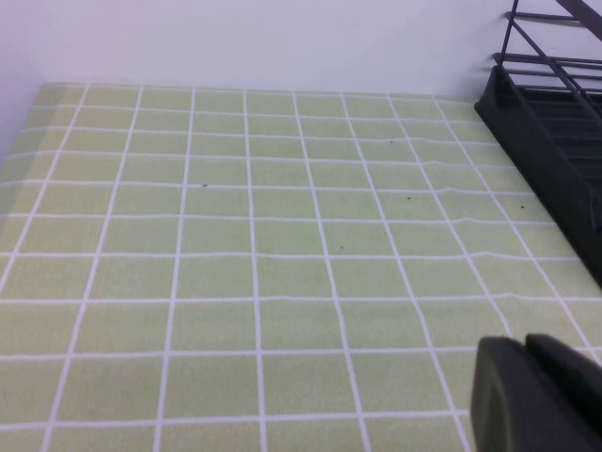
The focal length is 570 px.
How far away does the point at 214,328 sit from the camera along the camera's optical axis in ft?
1.026

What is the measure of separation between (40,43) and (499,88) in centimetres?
41.2

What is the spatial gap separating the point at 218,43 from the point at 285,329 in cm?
31.5

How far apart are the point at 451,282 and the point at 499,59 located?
278 millimetres

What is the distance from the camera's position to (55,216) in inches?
15.34

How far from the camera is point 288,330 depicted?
315 mm

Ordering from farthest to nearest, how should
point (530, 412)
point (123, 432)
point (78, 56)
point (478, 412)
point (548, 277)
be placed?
point (78, 56) → point (548, 277) → point (123, 432) → point (478, 412) → point (530, 412)

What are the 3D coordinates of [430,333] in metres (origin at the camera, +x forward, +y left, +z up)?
(0.322, -0.075, -0.057)

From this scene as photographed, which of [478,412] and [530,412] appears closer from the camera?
[530,412]

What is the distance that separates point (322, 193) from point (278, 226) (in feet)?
0.180

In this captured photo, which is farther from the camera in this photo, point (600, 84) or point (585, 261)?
point (600, 84)

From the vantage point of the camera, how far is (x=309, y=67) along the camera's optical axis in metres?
0.546

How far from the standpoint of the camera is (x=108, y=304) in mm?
325

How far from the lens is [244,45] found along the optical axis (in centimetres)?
52.8

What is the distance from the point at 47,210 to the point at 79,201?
0.021m

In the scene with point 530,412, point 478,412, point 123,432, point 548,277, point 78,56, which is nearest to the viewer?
point 530,412

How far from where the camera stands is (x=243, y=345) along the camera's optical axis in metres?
0.305

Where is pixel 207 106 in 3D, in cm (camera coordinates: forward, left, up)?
(51.9, 8.2, 11.6)

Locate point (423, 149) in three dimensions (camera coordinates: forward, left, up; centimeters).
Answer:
(47.9, -10.6, 7.1)

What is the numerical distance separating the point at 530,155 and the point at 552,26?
16.3 centimetres

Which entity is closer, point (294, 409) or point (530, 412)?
point (530, 412)

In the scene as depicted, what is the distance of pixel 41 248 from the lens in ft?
1.197

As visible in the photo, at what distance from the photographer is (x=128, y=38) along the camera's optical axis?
1.682 ft
